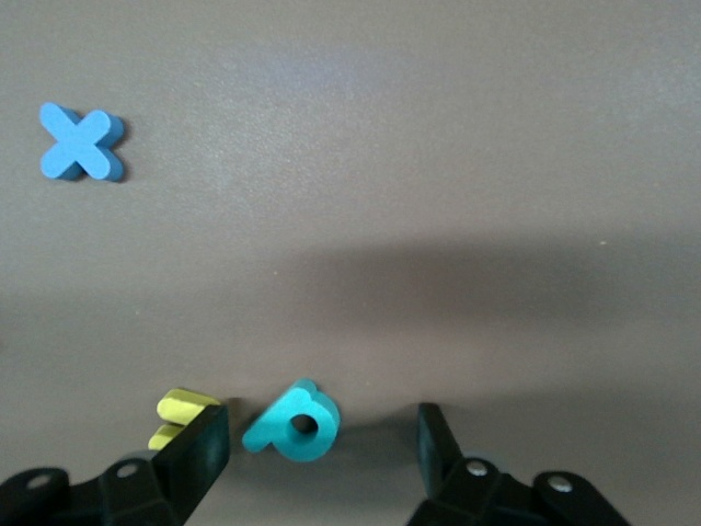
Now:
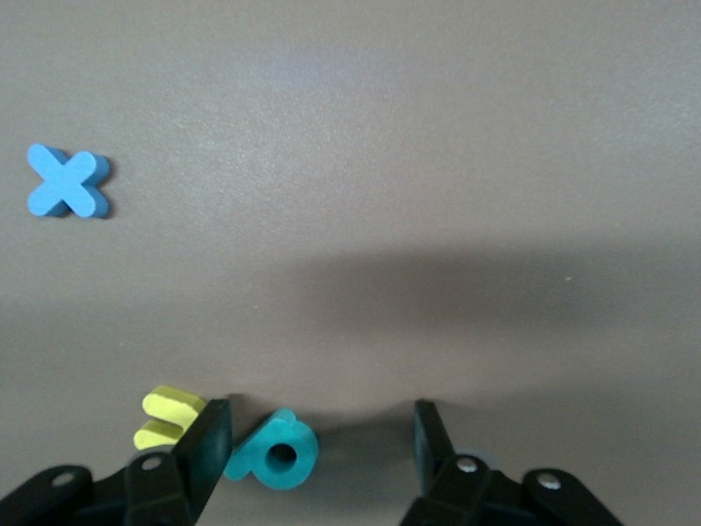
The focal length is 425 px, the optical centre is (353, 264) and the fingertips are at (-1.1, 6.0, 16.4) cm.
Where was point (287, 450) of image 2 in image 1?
[308, 421]
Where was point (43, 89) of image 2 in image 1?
[54, 45]
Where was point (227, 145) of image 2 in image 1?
[246, 104]
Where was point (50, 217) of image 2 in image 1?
[64, 180]
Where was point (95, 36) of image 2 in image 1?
out of view
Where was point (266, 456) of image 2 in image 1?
[287, 427]
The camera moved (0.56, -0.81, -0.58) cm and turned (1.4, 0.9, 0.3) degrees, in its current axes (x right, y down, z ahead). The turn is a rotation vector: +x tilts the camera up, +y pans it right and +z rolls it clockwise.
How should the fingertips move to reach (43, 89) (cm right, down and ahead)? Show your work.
In image 1: (54, 45)
Lens distortion: small
With the camera's turn undone = (54, 45) rotated by (-1.4, -0.9, -0.3) degrees = (47, 57)
Shift in y = 57 - 89 = -32 px
Pixels from centre = 57 - 264 = -207 px
Depth = (focal length · move down - pixels from centre · move ahead) / shift = (425 · (-0.81) - (-207) · (-0.58)) / (-32) = (-344.25 - 120.06) / (-32) = -464.31 / (-32) = 14.5 cm
Right of the camera ≈ -10.7 cm
Down from the camera ≈ -6.1 cm
From the fingertips = (right, down, depth) - fingertips = (-10.7, -6.1, 14.5) - (-1.1, 6.0, 16.4) = (-9.6, -12.1, -1.9) cm
Between the fingers? no
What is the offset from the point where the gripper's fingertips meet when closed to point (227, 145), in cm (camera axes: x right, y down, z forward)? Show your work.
In image 1: (246, 104)
Lens distortion: small
With the camera's turn undone = (246, 104) rotated by (-1.4, -0.9, -0.3) degrees = (239, 116)
Shift in y = 116 - 145 = -29 px
Pixels from centre = 116 - 264 = -148 px
Depth = (focal length · move down - pixels from centre · move ahead) / shift = (425 · (-0.81) - (-148) · (-0.58)) / (-29) = (-344.25 - 85.84) / (-29) = -430.09 / (-29) = 14.8 cm
Right of the camera = (x - centre x) · depth / focal length = (227 - 353) · 14.8 / 425 = -4.4 cm
Down from the camera = (y - centre y) · depth / focal length = (145 - 264) · 14.8 / 425 = -4.1 cm
From the fingertips = (right, down, depth) - fingertips = (-4.4, -4.1, 14.8) - (-1.1, 6.0, 16.4) = (-3.3, -10.1, -1.6) cm
Between the fingers? no
